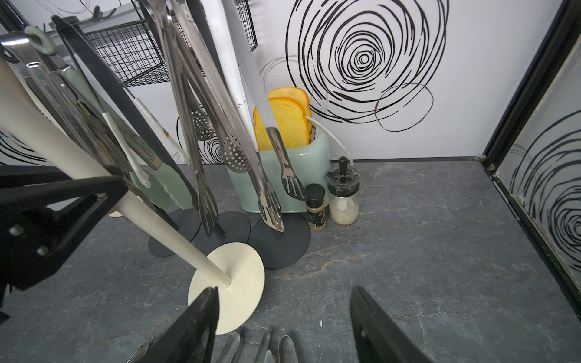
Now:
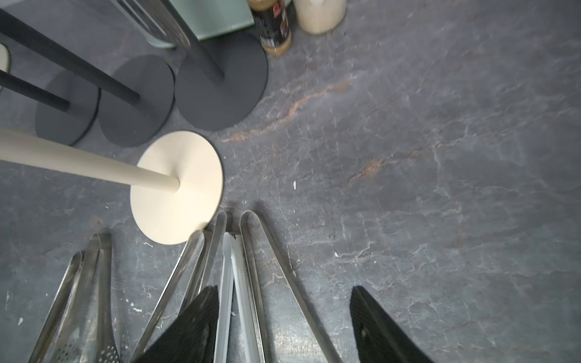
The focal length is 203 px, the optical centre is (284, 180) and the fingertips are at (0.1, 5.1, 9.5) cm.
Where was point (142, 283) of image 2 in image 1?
out of view
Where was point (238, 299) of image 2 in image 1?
out of view
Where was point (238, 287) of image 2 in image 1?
out of view
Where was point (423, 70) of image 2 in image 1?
[406, 261]
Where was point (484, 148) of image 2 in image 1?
[453, 325]
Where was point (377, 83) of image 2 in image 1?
[378, 262]
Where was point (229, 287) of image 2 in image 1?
out of view
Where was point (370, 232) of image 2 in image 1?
out of view
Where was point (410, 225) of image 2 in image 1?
out of view
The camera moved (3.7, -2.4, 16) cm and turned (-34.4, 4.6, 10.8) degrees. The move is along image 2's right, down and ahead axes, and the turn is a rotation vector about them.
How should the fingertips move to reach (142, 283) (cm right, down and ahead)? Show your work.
Match in image 1: out of view, so can't triangulate
Estimated depth ≈ 26.1 cm
Right of the camera ≈ -18.2 cm
Down from the camera ≈ 12.3 cm
From the fingertips = (right, down, depth) - fingertips = (-18.2, 12.3, 26.1) - (0.1, 5.1, 9.5) = (-18.3, 7.2, 16.6) cm
Between the fingers? no
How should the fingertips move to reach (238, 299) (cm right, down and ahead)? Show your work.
Match in image 1: out of view, so can't triangulate
Estimated depth ≈ 21.1 cm
Right of the camera ≈ -4.8 cm
Down from the camera ≈ 11.5 cm
From the fingertips = (right, down, depth) - fingertips = (-4.8, 11.5, 21.1) - (0.1, 5.1, 9.5) = (-4.9, 6.4, 11.6) cm
Between the fingers? no
